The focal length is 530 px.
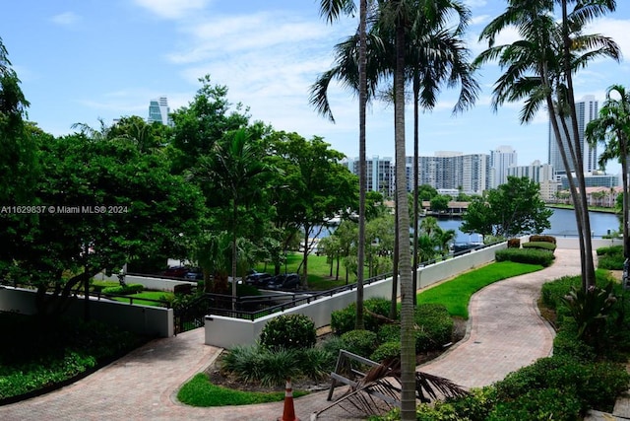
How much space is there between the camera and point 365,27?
14188 mm

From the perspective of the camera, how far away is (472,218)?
6394cm

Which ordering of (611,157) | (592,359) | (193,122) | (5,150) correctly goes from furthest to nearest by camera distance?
1. (611,157)
2. (193,122)
3. (592,359)
4. (5,150)

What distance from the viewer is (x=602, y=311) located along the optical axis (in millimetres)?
12578

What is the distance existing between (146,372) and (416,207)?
9647 millimetres

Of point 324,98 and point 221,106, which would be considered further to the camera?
point 221,106

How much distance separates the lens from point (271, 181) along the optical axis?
24.7m

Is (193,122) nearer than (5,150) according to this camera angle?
No

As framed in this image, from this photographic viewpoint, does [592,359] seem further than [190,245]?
No

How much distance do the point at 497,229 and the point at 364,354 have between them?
5573cm

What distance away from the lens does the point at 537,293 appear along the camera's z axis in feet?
71.9

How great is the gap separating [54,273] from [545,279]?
21.2 metres

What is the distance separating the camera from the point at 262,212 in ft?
78.7

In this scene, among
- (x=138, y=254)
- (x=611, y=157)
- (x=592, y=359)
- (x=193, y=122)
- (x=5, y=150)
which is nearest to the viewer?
(x=5, y=150)

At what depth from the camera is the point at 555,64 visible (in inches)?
687

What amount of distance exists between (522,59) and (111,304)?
52.5 feet

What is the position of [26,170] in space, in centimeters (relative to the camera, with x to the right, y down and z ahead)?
(-520, -73, 952)

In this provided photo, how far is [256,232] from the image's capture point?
80.2 ft

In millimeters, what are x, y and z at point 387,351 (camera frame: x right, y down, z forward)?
(1682, 3272, 12289)

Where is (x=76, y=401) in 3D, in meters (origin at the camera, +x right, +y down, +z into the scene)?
(-4.96, 3.97, 10.98)

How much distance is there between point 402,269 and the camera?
7.50m

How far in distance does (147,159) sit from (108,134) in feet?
58.6

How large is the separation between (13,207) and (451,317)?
13.3 meters
